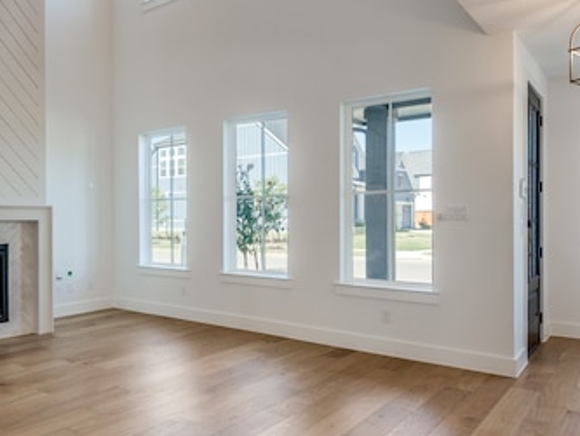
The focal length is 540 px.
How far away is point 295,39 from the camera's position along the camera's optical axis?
5148 mm

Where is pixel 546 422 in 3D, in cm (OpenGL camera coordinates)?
(143, -117, -326)

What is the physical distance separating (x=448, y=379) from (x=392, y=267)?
1.07 meters

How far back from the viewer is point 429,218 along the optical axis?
15.0 feet

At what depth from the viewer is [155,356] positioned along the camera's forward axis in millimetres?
4349

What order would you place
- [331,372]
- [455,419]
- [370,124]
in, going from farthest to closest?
[370,124]
[331,372]
[455,419]

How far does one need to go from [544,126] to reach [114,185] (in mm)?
4791

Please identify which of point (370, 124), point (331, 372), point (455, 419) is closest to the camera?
point (455, 419)

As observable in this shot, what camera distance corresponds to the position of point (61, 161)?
5.98m

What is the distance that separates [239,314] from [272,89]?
2.28 metres

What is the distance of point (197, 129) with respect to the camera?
582 centimetres

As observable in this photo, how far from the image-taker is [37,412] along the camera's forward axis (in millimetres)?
3031

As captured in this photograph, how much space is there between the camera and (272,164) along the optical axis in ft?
17.9

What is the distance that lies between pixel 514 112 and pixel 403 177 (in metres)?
0.96

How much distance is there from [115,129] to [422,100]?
3.80 meters

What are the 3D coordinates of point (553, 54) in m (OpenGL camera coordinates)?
(2.17, 1.36, -4.88)

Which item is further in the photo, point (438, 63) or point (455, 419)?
point (438, 63)

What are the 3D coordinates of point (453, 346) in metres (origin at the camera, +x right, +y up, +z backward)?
(1.24, -1.00, -4.36)

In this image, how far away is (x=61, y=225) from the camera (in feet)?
19.5

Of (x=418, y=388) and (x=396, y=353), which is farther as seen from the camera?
(x=396, y=353)

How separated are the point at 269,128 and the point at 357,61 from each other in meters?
1.13

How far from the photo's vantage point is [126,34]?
6.49m

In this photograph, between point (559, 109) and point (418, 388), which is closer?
point (418, 388)
